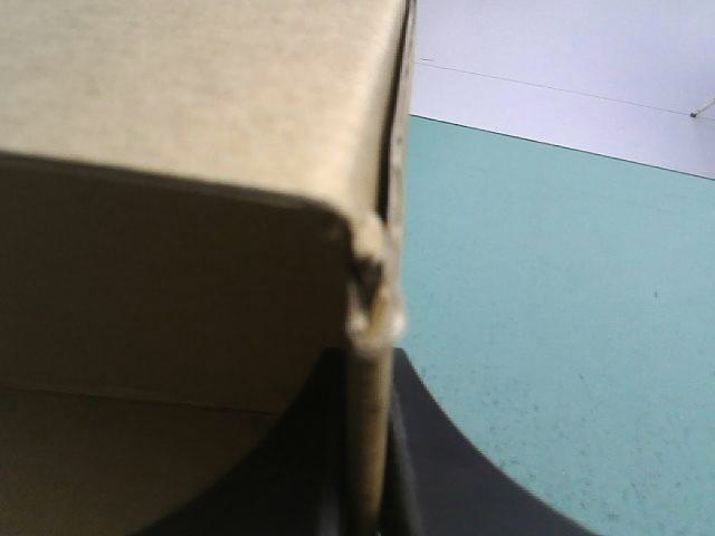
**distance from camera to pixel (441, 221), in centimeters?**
37.7

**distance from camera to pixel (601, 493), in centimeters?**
25.7

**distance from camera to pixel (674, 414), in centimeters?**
28.9

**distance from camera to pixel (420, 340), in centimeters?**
30.7

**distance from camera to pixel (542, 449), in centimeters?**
27.0

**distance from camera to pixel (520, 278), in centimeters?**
34.7

